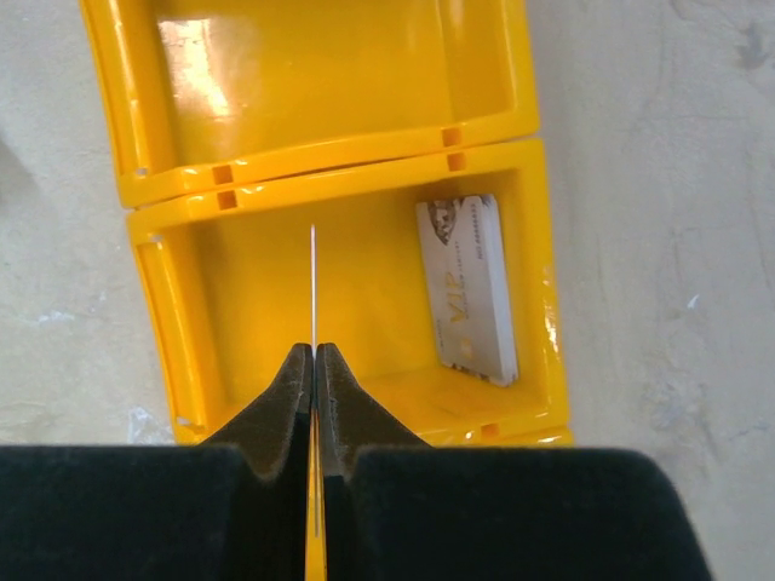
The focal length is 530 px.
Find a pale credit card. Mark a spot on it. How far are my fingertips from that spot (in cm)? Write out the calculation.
Where the fingertips would meet: pixel (314, 353), depth ≈ 15.0 cm
Pale credit card: pixel (458, 223), depth ≈ 24.1 cm
Forward = object depth - fingertip depth = 24.1 - 15.0 = 9.1 cm
Right of the fingertips ≈ 6.5 cm
Down from the fingertips ≈ -5.0 cm
Distance = sqrt(forward^2 + right^2 + down^2) = sqrt(9.1^2 + 6.5^2 + (-5.0)^2) = 12.2 cm
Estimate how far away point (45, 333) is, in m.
0.285
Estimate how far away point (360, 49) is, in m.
0.264
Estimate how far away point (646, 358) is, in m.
0.297
